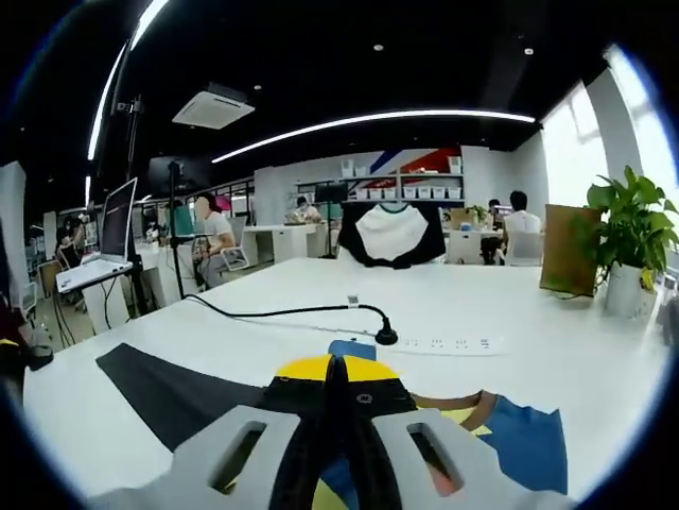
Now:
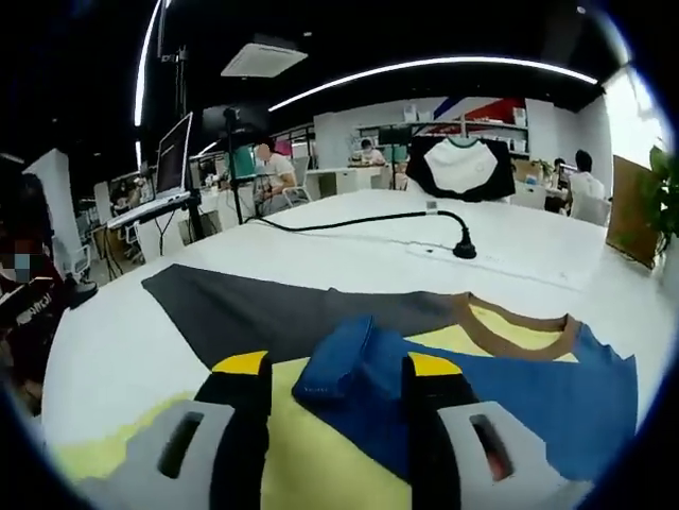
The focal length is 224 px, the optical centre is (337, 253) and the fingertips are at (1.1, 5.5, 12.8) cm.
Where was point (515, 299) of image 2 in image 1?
[431, 380]
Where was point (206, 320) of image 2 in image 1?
[162, 408]
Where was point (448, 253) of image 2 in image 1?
[371, 339]
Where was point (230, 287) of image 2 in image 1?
[179, 378]
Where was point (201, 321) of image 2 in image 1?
[157, 409]
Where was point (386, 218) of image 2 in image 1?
[312, 310]
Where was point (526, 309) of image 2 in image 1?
[441, 389]
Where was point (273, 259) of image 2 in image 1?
[214, 350]
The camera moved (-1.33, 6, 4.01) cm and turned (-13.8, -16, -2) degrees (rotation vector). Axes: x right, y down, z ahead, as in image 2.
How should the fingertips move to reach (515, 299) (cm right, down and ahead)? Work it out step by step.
Same point in image 1: (431, 380)
Lens distortion: too large to triangulate
Estimated depth ≈ 18.4 cm
Right of the camera ≈ 19.4 cm
Down from the camera ≈ 4.9 cm
Offset = (right, down, depth) − fingertips = (19.4, 4.9, 18.4) − (1.1, 5.5, 12.8) = (18.3, -0.6, 5.6) cm
Between the fingers? no
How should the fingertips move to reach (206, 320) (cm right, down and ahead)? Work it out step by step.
Same point in image 1: (162, 408)
Lens distortion: too large to triangulate
Estimated depth ≈ 20.0 cm
Right of the camera ≈ -13.8 cm
Down from the camera ≈ 7.0 cm
Offset = (right, down, depth) − fingertips = (-13.8, 7.0, 20.0) − (1.1, 5.5, 12.8) = (-14.9, 1.5, 7.2) cm
Between the fingers? no
